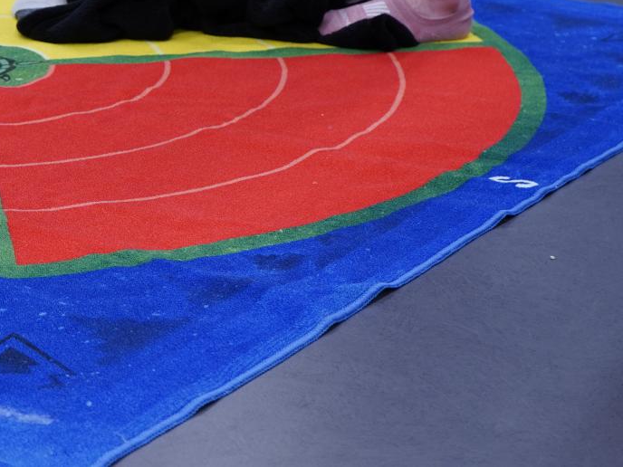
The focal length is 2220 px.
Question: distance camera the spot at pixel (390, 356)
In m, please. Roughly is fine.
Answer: 2.5

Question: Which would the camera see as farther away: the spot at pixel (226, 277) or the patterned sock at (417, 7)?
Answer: patterned sock at (417, 7)

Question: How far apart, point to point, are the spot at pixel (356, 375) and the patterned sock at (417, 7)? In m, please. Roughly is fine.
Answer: 1.2

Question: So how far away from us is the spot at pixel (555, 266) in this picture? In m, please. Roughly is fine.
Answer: 2.7

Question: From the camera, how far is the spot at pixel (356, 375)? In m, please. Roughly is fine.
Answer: 2.4

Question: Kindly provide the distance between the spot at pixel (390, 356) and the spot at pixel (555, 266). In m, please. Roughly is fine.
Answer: 0.3

